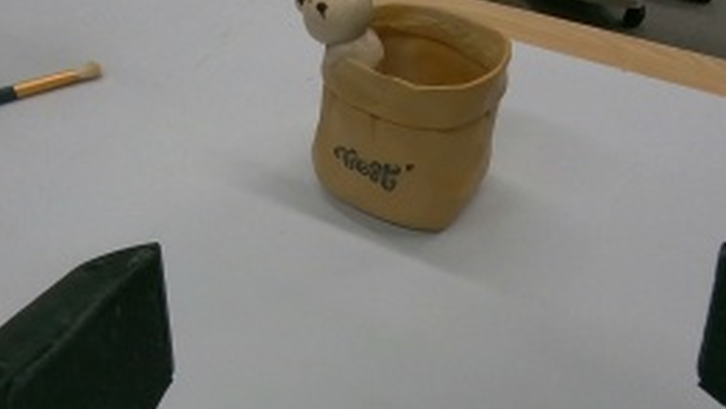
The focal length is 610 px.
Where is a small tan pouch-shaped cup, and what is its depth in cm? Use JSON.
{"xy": [407, 112], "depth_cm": 23.2}
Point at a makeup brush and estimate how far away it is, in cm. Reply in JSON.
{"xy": [87, 70], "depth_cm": 36.1}
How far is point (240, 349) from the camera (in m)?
0.229
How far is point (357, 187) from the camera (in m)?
0.269
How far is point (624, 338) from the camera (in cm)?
23.7
